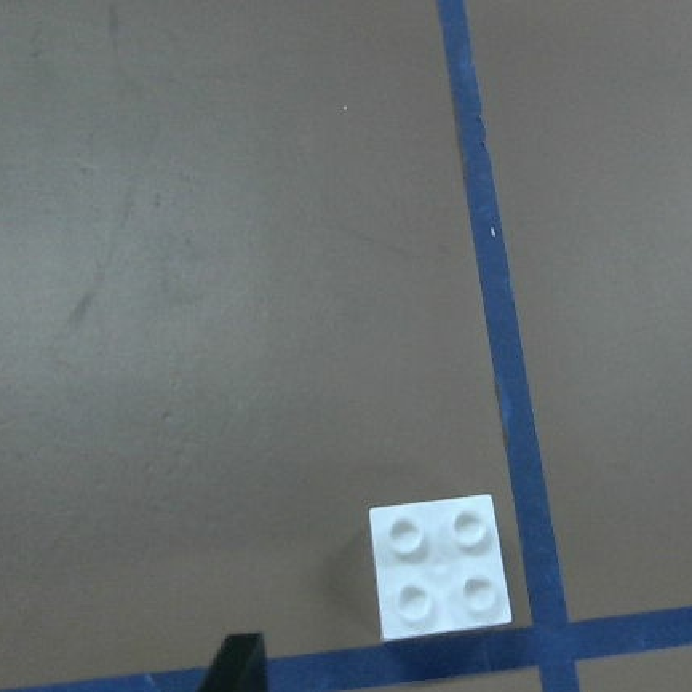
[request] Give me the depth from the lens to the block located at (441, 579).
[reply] Roughly 7 inches.
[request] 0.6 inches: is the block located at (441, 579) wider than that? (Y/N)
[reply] Y
